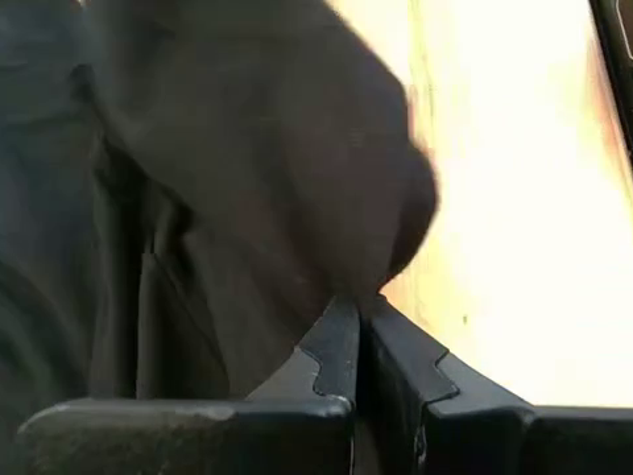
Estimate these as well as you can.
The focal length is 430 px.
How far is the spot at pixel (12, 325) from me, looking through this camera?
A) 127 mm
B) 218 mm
B
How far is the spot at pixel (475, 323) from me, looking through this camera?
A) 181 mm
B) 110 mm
A
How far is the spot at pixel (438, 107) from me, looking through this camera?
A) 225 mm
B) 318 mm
A
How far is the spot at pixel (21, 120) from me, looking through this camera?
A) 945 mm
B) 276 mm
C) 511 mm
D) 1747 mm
B
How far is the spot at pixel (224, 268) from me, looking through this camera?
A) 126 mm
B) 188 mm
B
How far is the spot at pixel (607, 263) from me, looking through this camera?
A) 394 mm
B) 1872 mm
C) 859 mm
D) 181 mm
D
